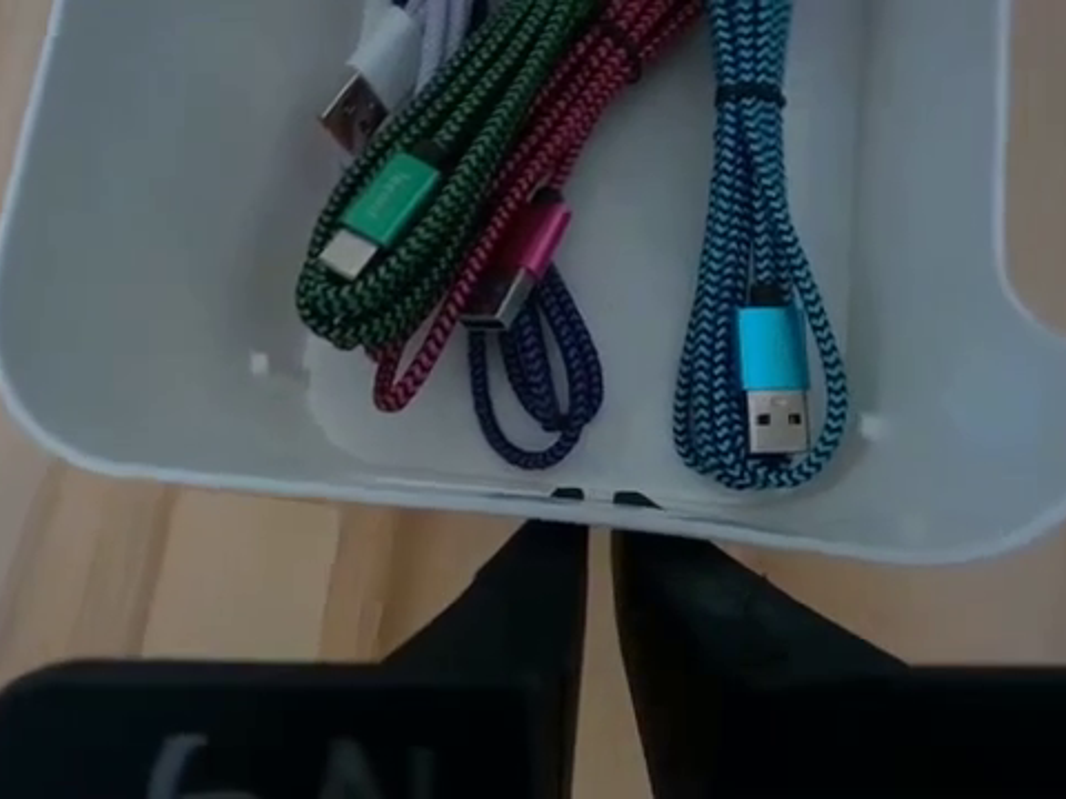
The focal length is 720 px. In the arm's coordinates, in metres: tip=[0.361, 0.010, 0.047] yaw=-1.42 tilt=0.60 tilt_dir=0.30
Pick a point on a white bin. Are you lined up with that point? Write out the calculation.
White bin: pixel (176, 163)
Where the gripper would land if lowered vertically: (615, 548)
Offset right in the picture ≈ -0.074 m
Offset up in the picture ≈ 0.063 m
Picture right, in the arm's axes = (cos(yaw), sin(yaw)) = (cos(-1.42), sin(-1.42)) = (0.150, -0.989)
Picture up, in the arm's axes = (-sin(yaw), cos(yaw)) = (0.989, 0.150)
Move = offset right · picture right + offset up · picture up = -0.074 · (0.150, -0.989) + 0.063 · (0.989, 0.150) = (0.051, 0.083) m
New position = tip + move = (0.361, 0.010) + (0.051, 0.083) = (0.412, 0.093) m
Distance to move = √(0.051² + 0.083²) = 0.097 m
Lined up (within 0.02 m)? 0.097 ≥ 0.02, so no
